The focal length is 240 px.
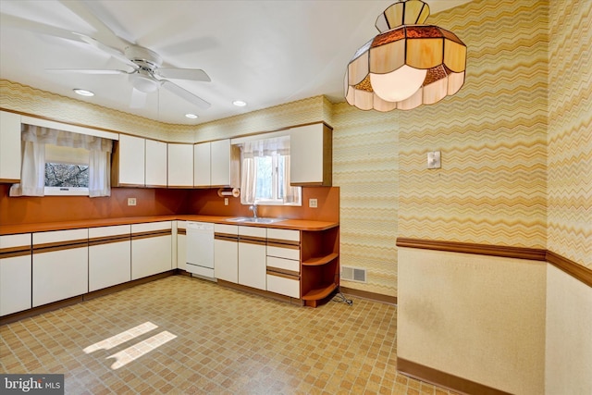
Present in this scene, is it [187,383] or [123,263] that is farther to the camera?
[123,263]

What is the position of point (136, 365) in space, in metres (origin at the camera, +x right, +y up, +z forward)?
(-1.18, -1.25, 1.78)

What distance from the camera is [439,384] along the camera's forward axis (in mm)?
1610

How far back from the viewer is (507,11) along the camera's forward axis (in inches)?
57.2

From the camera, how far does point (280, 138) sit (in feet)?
11.2

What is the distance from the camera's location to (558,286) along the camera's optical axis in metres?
1.22

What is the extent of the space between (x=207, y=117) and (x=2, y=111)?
7.11 ft

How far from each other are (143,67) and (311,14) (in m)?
1.46

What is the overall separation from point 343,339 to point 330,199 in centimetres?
166

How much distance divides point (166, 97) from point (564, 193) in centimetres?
367

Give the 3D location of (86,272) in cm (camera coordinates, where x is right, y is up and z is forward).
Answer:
(-248, -89, 285)

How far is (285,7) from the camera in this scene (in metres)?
1.58

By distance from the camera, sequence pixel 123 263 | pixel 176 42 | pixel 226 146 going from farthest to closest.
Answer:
pixel 226 146, pixel 123 263, pixel 176 42

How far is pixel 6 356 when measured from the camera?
73.1 inches

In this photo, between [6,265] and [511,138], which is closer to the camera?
[511,138]

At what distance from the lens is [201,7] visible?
1570 millimetres

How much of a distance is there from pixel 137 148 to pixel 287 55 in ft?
9.37

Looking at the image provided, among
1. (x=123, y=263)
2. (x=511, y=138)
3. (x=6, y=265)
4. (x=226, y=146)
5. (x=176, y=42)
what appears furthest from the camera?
(x=226, y=146)

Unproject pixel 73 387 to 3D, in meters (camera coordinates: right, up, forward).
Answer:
(-1.45, -1.24, 1.57)

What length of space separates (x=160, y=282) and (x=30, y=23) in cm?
313

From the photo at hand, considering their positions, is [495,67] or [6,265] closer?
[495,67]

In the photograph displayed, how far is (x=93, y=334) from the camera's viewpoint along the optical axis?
2180mm

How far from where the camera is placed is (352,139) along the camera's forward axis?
308 centimetres
